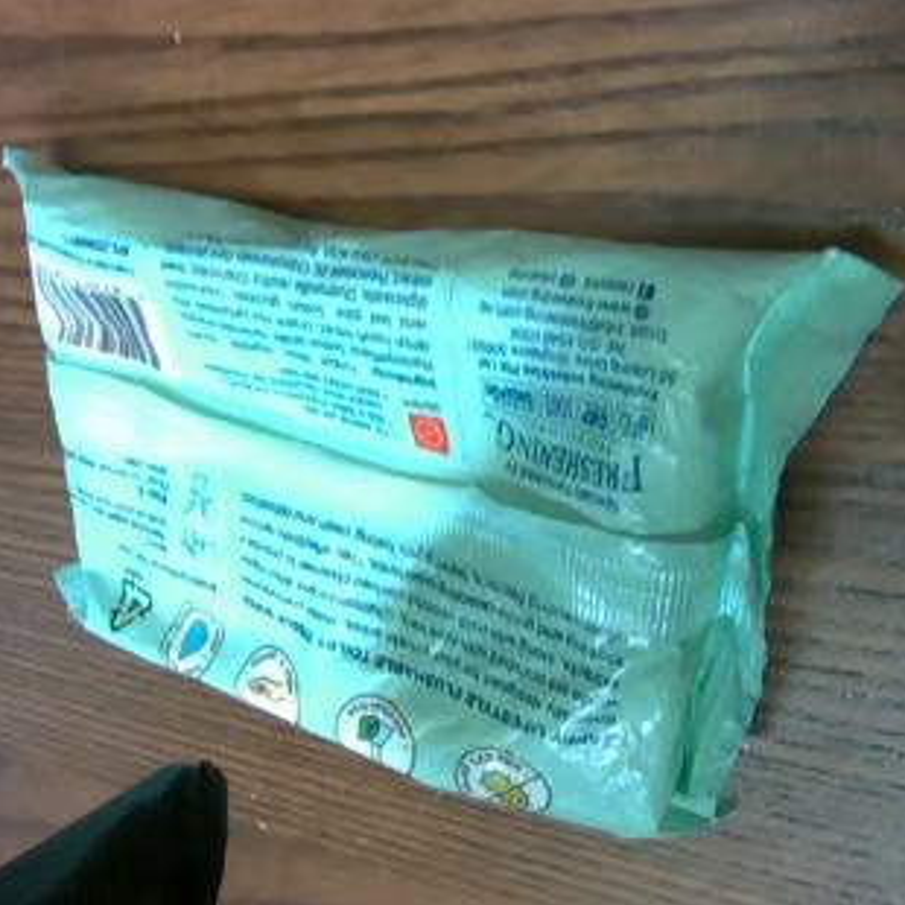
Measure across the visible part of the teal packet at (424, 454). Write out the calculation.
Real size ≈ 7.0 cm
Edge pixels: (386, 765), (452, 232)
Size in the image = sqrt((452 - 386)^2 + (765 - 232)^2) = 537 px
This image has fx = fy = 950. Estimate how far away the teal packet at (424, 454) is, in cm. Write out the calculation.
Distance = focal length * real size / size in the image = 950 * 7.0 / 537 = 12.4 cm
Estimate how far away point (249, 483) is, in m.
0.13
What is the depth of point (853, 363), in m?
0.11
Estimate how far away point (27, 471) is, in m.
0.18
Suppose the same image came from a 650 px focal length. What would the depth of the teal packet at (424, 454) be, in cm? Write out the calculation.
Distance = focal length * real size / size in the image = 650 * 7.0 / 537 = 8.5 cm
